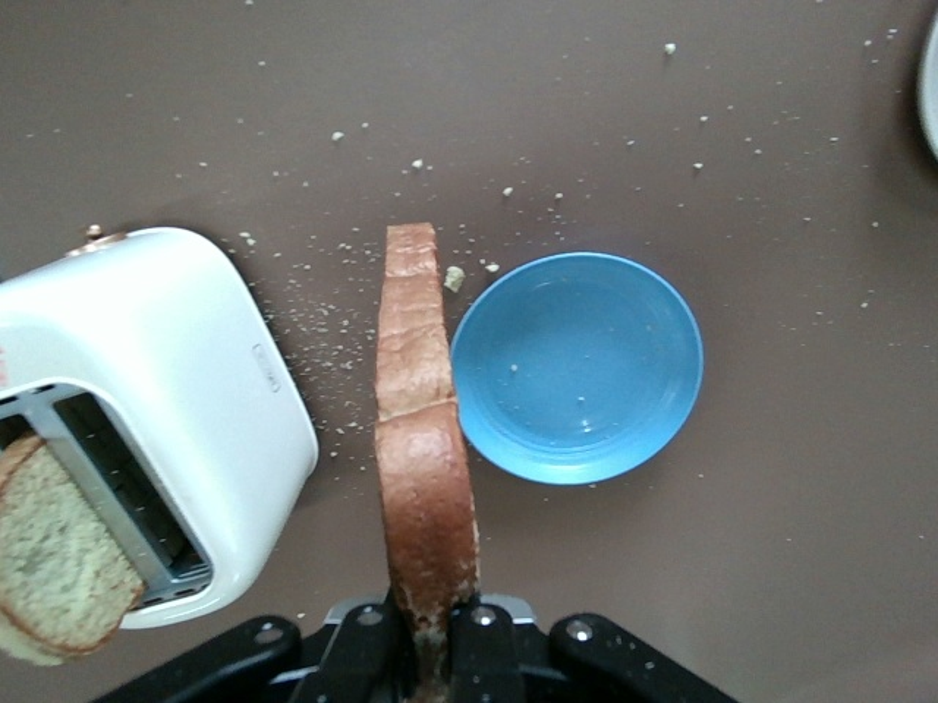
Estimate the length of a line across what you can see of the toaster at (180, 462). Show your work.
Physical size ≈ 21.3 cm
Endpoints: (59, 261), (252, 580)
Apparent size = √((252 − 59)² + (580 − 261)²) = 373 px
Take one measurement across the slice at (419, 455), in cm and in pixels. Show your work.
Physical size ≈ 1.7 cm
Endpoints: (377, 460), (464, 451)
Apparent size = √((464 − 377)² + (460 − 451)²) = 87 px
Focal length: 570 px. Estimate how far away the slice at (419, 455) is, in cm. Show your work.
Depth = focal length × physical size ÷ apparent size = 570 × 1.7 ÷ 87 = 11.1 cm
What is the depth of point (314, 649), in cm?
11.2
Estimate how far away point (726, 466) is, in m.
0.503
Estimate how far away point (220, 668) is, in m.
0.099
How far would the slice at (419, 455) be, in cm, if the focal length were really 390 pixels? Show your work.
Depth = focal length × physical size ÷ apparent size = 390 × 1.7 ÷ 87 = 7.6 cm
